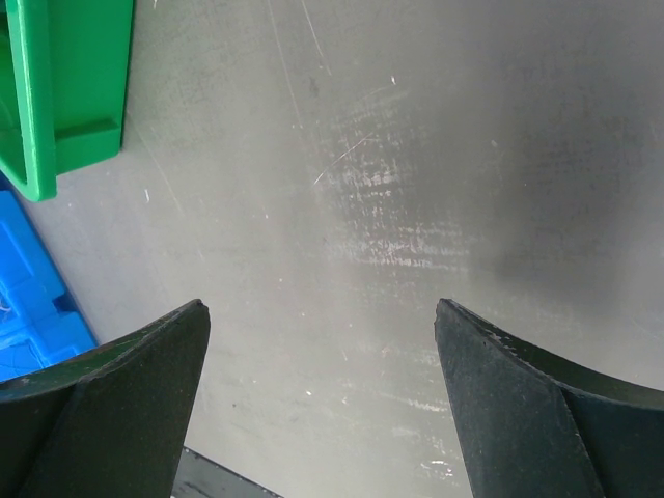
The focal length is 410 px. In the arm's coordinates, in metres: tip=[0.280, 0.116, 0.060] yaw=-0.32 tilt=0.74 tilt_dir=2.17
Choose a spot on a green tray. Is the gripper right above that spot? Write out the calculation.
Green tray: pixel (63, 47)
Where the gripper would land: (386, 259)
Gap right in the image: about -0.154 m
Gap up in the image: about 0.086 m
Image right, in the arm's axes = (cos(yaw), sin(yaw)) = (cos(-0.32), sin(-0.32)) = (0.949, -0.315)
Image up, in the arm's axes = (-sin(yaw), cos(yaw)) = (0.315, 0.949)
Move = gap right * image right + gap up * image up = -0.154 * (0.949, -0.315) + 0.086 * (0.315, 0.949) = (-0.119, 0.130) m
Goal = tip + move = (0.280, 0.116) + (-0.119, 0.130) = (0.161, 0.246) m
Distance to move = sqrt((-0.119)^2 + 0.130^2) = 0.176 m
Lined up (within 0.02 m)? 0.176 >= 0.02, so no
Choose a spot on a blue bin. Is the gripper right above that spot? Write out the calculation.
Blue bin: pixel (45, 331)
Where the gripper would land: (386, 259)
Gap right in the image: about -0.390 m
Gap up in the image: about -0.194 m
Image right, in the arm's axes = (cos(yaw), sin(yaw)) = (cos(-0.32), sin(-0.32)) = (0.949, -0.315)
Image up, in the arm's axes = (-sin(yaw), cos(yaw)) = (0.315, 0.949)
Move = gap right * image right + gap up * image up = -0.390 * (0.949, -0.315) + (-0.194) * (0.315, 0.949) = (-0.431, -0.061) m
Goal = tip + move = (0.280, 0.116) + (-0.431, -0.061) = (-0.151, 0.055) m
Distance to move = sqrt((-0.431)^2 + (-0.061)^2) = 0.435 m
Lined up (within 0.02 m)? 0.435 >= 0.02, so no
